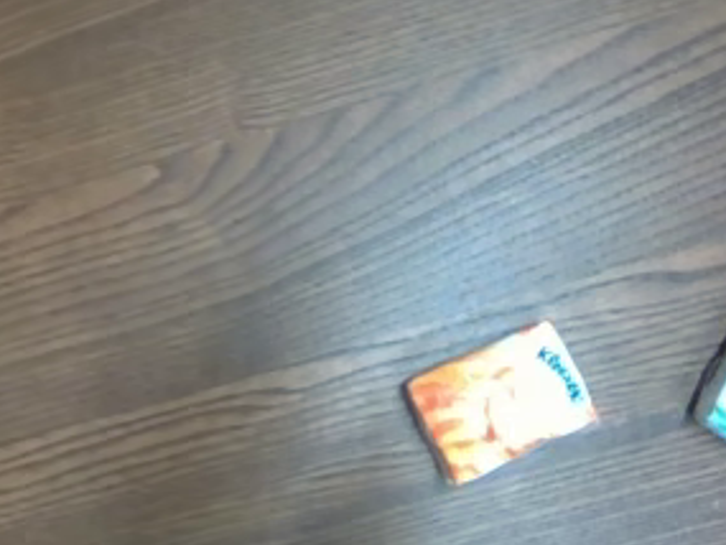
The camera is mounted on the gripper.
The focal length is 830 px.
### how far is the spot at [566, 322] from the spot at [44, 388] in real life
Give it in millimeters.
I get 265 mm.

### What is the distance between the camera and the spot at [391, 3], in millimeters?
Close to 443 mm.

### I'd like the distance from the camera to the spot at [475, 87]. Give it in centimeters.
About 43.7 cm from the camera.

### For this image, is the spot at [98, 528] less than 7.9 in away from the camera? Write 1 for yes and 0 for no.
0

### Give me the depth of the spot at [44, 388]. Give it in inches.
The depth is 16.3 in.

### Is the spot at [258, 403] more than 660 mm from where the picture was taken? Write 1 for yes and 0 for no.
0

